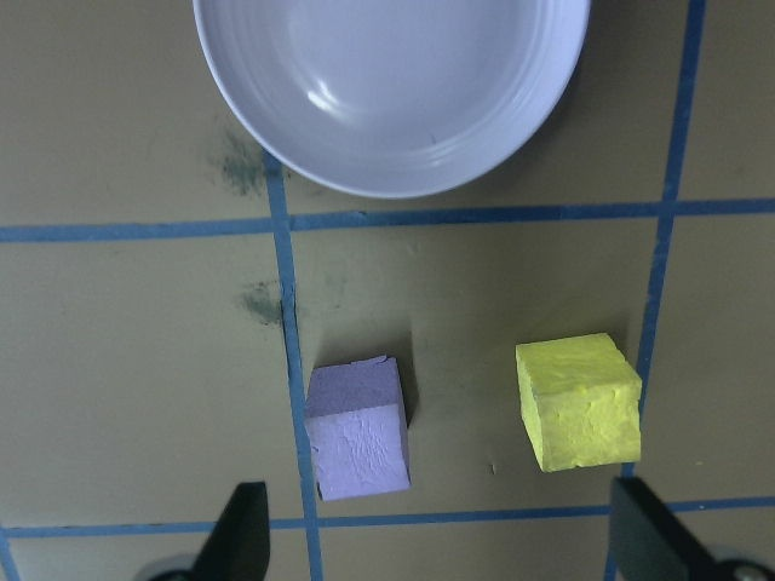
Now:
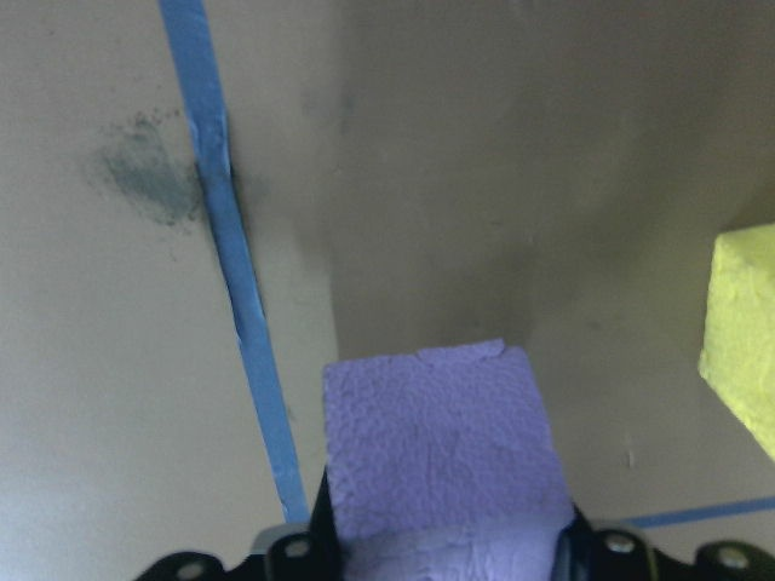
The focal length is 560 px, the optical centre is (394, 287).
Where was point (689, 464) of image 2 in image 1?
[529, 475]
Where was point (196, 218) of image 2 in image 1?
[277, 322]
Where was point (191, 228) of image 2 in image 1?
[274, 326]
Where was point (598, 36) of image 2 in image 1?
[446, 261]
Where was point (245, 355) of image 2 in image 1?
[290, 387]
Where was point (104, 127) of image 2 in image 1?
[246, 285]
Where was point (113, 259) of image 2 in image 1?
[239, 337]
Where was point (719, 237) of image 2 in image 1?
[517, 346]
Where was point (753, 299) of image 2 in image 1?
[523, 376]
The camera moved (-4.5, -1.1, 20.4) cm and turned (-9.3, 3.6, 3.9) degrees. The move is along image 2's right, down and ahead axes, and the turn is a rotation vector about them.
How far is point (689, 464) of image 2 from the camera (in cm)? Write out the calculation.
Same point in image 1: (529, 475)
Lens distortion: small
Without the rotation = (529, 475) rotated by (9.3, -3.6, -3.9) degrees = (497, 369)
Parallax in x = 497 - 689 = -192 px
Pixels from centre = 497 - 394 = 103 px
Depth = (focal length * move right - pixels from centre * move ahead) / parallax = (560 * (-4.5) - 103 * 20.4) / (-192) = (-2520 - 2101.2) / (-192) = -4621.2 / (-192) = 24.1 cm
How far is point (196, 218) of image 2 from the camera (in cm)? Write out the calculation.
Same point in image 1: (277, 322)
Lens distortion: small
Without the rotation = (277, 322) rotated by (9.3, -3.6, -3.9) degrees = (239, 240)
Parallax in x = 239 - 196 = 43 px
Pixels from centre = 239 - 394 = -155 px
Depth = (focal length * move right - pixels from centre * move ahead) / parallax = (560 * (-4.5) - (-155) * 20.4) / 43 = (-2520 - (-3162)) / 43 = 642 / 43 = 14.9 cm
